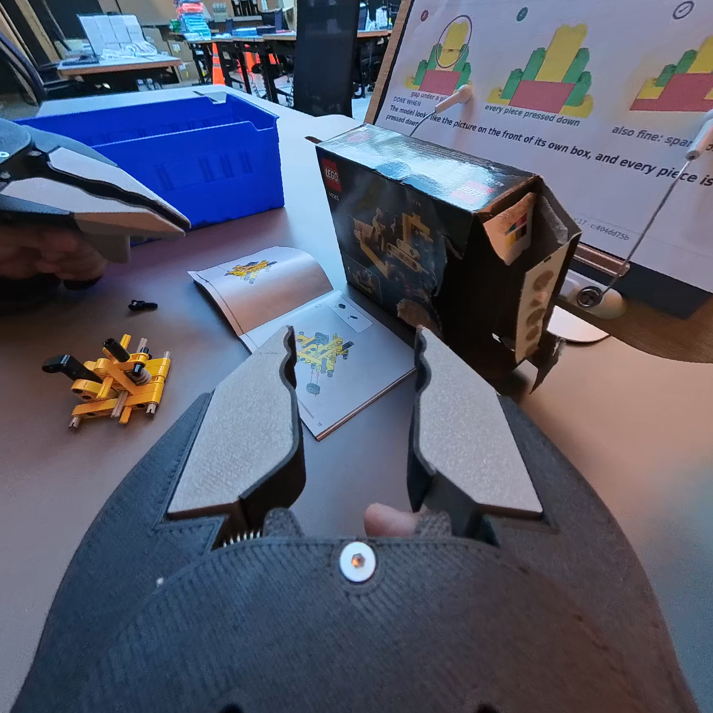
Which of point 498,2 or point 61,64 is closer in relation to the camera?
point 498,2

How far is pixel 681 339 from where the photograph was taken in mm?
155

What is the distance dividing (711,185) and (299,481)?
8.86 inches

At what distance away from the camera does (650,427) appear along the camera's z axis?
18.9 centimetres

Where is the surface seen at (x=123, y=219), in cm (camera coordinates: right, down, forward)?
(-16.7, -9.8, 21.4)

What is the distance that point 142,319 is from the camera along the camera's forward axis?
0.275m

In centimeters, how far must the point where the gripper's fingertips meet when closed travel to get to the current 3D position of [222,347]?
14.7

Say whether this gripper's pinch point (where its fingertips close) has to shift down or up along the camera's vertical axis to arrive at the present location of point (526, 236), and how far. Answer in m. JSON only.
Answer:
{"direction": "up", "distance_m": 0.046}

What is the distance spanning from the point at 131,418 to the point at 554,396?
0.292 metres

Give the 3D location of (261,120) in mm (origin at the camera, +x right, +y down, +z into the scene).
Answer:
(-122, -305, 387)

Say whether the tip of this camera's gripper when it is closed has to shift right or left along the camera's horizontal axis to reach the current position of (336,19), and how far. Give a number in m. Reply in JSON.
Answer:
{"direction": "left", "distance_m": 0.075}

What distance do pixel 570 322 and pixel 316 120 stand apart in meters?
0.836

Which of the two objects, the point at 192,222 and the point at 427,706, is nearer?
the point at 427,706

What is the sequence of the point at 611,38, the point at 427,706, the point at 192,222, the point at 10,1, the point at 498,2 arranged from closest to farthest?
the point at 427,706
the point at 611,38
the point at 498,2
the point at 192,222
the point at 10,1

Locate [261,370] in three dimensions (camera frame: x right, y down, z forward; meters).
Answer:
(-0.032, 0.005, 0.102)

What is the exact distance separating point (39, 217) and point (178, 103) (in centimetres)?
38.2

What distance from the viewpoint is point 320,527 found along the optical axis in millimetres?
158

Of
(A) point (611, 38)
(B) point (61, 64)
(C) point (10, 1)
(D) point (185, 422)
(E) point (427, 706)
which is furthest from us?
(C) point (10, 1)

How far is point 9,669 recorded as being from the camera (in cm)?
12.6

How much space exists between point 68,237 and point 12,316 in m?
0.128

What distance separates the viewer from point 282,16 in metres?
3.718

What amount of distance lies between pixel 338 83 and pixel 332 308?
4.537ft

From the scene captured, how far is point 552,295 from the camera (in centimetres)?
14.4

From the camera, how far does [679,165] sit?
0.489ft

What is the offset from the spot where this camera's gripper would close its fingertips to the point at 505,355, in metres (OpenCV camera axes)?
(0.114, 0.013, 0.075)

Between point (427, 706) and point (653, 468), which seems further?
point (653, 468)

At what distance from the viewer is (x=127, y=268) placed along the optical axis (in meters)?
0.334
